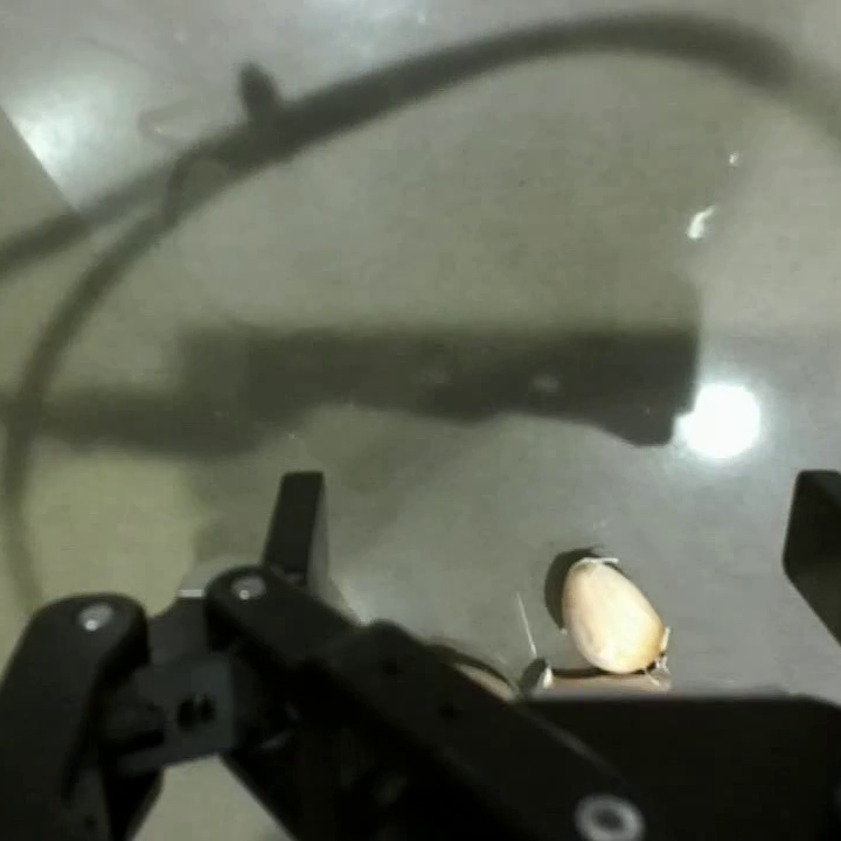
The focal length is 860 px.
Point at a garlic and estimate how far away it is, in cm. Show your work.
Location: (612, 623)
Endpoints: (571, 567), (644, 669)
Apparent size = sqrt((644 - 571)**2 + (669 - 567)**2) = 125 px
True size ~ 3.0 cm
Distance from the camera = focal length * true size / apparent size = 860 * 3.0 / 125 = 20.6 cm
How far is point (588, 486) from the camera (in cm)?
20.3
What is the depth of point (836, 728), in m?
0.091
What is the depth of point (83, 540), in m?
0.204
